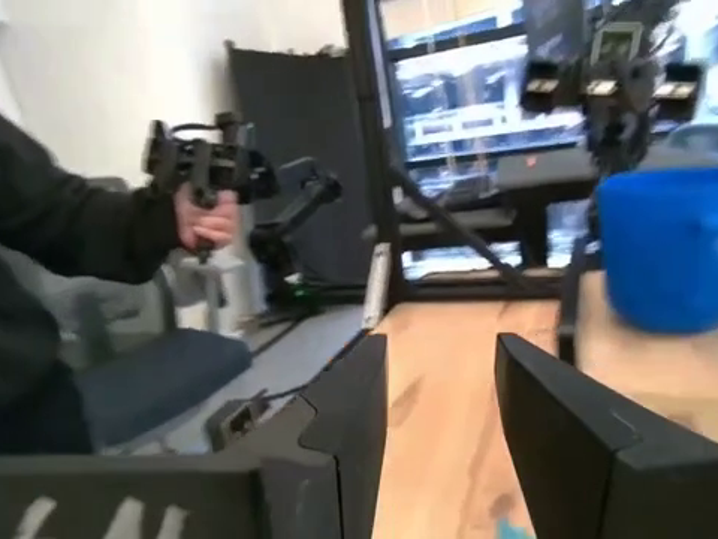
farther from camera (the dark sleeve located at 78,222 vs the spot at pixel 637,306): the dark sleeve located at 78,222
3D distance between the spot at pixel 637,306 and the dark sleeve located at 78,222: 69.1 centimetres
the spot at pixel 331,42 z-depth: 361.8 centimetres
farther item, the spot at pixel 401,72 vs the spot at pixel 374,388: the spot at pixel 401,72
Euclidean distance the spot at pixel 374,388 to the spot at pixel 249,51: 364.1 centimetres
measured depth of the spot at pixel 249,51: 332.4 centimetres
